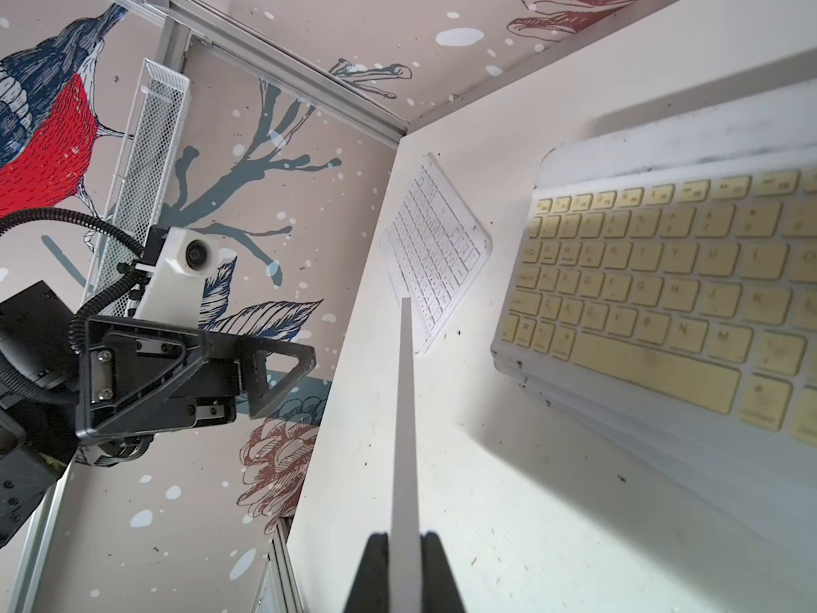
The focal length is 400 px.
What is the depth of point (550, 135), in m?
0.363
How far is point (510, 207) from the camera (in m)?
0.389
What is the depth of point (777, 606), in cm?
17.3
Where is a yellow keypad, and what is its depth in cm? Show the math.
Position in the image: (764, 393)
Opposite edges: (758, 426), (770, 378)
Size in pixels = √((770 − 758)² + (426 − 378)²) = 49 px
Physical size ≈ 1.9 cm
Distance from the camera = focal length × physical size / size in pixels = 400 × 1.9 / 49 = 15.5 cm
